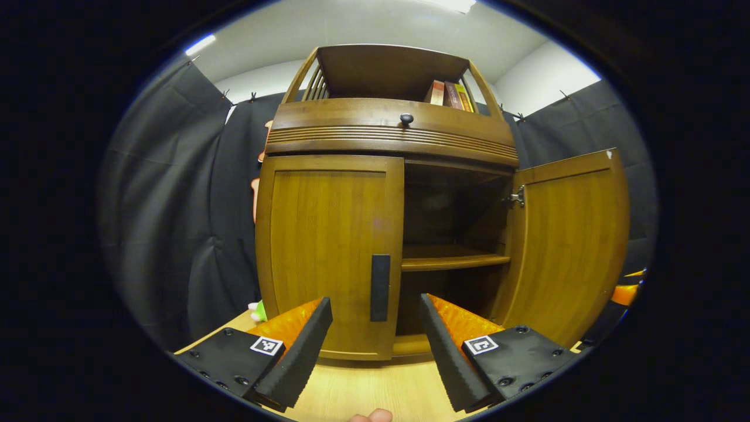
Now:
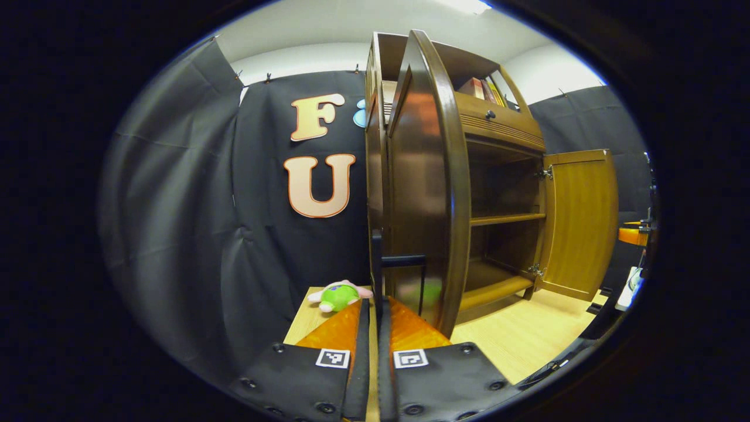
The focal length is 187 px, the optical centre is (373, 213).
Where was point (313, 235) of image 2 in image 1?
hidden
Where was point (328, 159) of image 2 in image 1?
hidden
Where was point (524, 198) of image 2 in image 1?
[491, 234]
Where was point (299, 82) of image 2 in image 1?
[278, 103]
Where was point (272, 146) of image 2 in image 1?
[245, 166]
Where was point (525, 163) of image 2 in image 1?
[493, 184]
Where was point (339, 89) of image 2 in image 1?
hidden
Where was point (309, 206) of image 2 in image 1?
hidden
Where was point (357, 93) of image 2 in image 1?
hidden
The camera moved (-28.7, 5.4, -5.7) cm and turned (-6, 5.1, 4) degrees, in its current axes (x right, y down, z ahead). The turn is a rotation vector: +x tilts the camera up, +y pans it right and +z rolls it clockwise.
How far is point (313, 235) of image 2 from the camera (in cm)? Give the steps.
Match in image 1: hidden, so can't triangulate
Depth ≈ 85.6 cm
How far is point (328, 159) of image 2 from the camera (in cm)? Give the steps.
Match in image 1: hidden, so can't triangulate
Depth ≈ 79.3 cm
